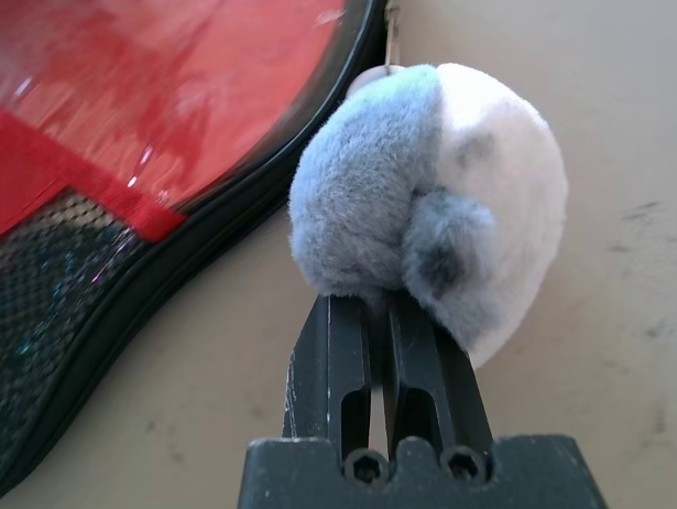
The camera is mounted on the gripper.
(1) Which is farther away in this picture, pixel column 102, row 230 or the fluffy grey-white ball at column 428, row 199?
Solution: pixel column 102, row 230
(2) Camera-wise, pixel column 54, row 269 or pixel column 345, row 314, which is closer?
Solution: pixel column 345, row 314
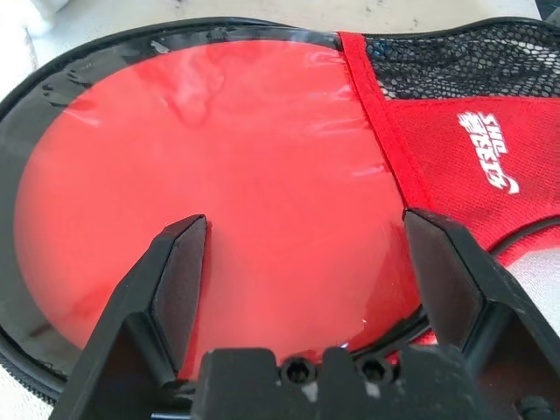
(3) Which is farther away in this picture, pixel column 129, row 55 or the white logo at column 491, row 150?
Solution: pixel column 129, row 55
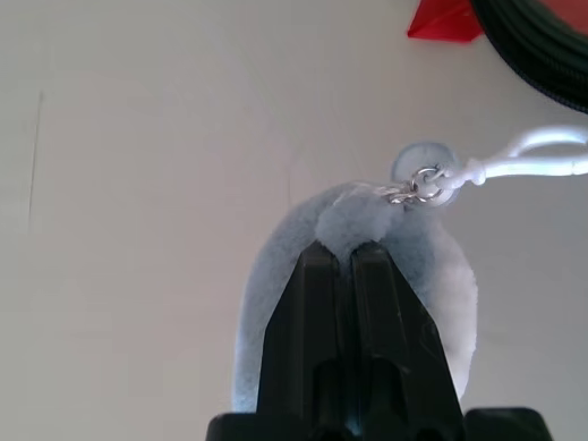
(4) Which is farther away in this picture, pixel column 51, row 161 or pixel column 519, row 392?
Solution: pixel column 51, row 161
